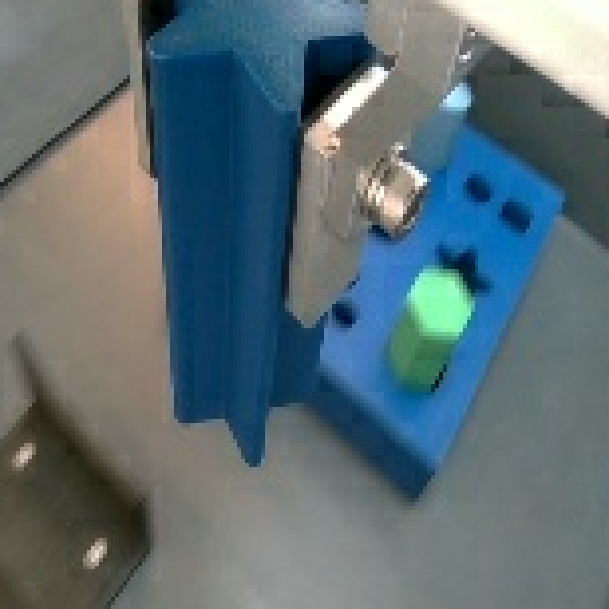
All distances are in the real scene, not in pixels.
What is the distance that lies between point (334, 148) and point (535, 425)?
17.23 inches

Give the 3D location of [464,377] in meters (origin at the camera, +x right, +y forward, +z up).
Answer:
(0.109, 0.446, -0.038)

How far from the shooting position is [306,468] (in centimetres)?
45.1

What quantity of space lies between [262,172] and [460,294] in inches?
12.39

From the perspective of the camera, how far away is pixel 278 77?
11.2 centimetres

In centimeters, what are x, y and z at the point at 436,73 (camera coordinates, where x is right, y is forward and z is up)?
(1.9, 9.7, 2.6)

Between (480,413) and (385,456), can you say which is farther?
(480,413)

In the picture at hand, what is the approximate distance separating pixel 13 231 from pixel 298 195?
45.5cm

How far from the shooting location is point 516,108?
583mm

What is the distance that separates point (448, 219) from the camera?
1.657ft

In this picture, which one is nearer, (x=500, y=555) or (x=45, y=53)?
(x=500, y=555)

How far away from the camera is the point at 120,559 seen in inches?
15.43

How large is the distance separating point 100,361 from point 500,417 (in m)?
0.31

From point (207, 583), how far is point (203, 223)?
0.32 meters

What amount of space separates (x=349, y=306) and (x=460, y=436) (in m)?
0.11

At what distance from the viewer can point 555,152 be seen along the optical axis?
57.7cm

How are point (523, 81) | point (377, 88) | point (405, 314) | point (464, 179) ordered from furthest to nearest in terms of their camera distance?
point (523, 81)
point (464, 179)
point (405, 314)
point (377, 88)

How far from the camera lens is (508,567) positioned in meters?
0.45

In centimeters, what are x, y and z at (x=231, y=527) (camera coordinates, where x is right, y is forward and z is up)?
(-5.1, 42.3, -11.7)

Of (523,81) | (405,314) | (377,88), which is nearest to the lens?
(377,88)

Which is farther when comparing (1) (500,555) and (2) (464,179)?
(2) (464,179)

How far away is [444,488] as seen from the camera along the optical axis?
46.2 centimetres

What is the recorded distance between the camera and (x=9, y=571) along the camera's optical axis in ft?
1.23
